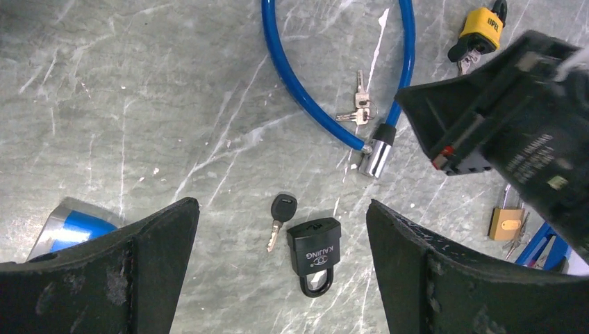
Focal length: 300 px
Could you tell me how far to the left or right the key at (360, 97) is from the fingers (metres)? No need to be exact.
0.08 metres right
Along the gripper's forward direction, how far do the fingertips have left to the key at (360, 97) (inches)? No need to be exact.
~7 inches
